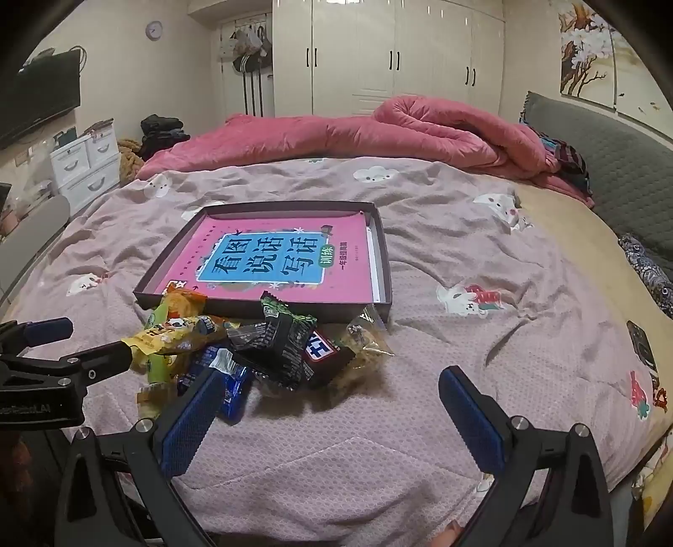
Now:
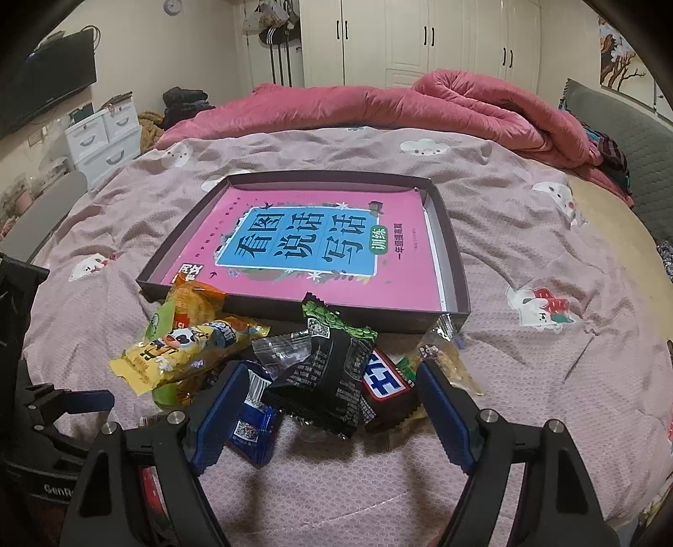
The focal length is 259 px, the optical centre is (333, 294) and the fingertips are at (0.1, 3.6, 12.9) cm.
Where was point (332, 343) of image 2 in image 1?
[280, 320]
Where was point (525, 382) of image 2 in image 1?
[450, 356]
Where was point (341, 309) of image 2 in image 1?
[290, 303]
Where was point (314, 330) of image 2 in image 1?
[267, 313]
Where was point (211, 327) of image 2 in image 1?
[197, 318]
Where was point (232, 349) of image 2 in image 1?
[212, 337]
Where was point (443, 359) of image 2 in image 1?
[366, 334]
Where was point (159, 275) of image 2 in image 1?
[151, 288]
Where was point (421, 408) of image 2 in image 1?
[350, 369]
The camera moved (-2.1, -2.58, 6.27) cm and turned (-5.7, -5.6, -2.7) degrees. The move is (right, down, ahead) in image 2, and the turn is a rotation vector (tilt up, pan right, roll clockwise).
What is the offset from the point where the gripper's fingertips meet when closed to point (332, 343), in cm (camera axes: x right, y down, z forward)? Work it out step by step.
Match in image 1: (280, 320)
Lens distortion: small
With the camera's turn undone = (280, 320) rotated by (5.7, 5.6, 2.7) degrees = (306, 292)
Disparity in y = 292 - 343 = -51 px
Pixels from centre = 292 - 294 = -2 px
Depth = (focal length * move down - pixels from centre * move ahead) / disparity = (259 * (-2.58) - (-2) * 6.27) / (-51) = (-668.22 - (-12.54)) / (-51) = -655.68 / (-51) = 12.9 cm
Right of the camera = (x - centre x) * depth / focal length = (332 - 333) * 12.9 / 259 = 0.0 cm
Down from the camera = (y - centre y) * depth / focal length = (343 - 294) * 12.9 / 259 = 2.4 cm
From the fingertips = (right, down, depth) - fingertips = (0.0, 2.4, 12.9) - (0.1, 3.6, 12.9) = (-0.1, -1.2, 0.0) cm
Between the fingers? maybe
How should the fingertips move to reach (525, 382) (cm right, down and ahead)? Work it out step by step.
Match in image 1: (450, 356)
Lens distortion: too large to triangulate
Depth: about 14.9 cm
Right of the camera: about 14.7 cm
Down from the camera: about 6.8 cm
From the fingertips = (right, down, depth) - fingertips = (14.7, 6.8, 14.9) - (0.1, 3.6, 12.9) = (14.6, 3.2, 2.0) cm
Between the fingers? no
